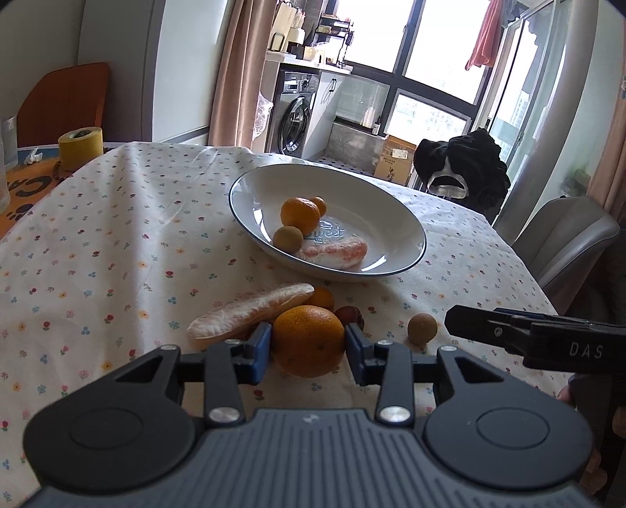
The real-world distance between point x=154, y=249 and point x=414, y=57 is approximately 110.3 in.
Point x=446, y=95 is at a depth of 84.3 in.
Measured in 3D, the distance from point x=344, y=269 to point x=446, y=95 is 106.7 in.
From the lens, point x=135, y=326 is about 6.5 in away.
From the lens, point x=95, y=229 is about 9.4 in away.
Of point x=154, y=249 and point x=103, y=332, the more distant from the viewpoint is point x=154, y=249.
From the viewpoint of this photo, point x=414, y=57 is 80.2 in away.
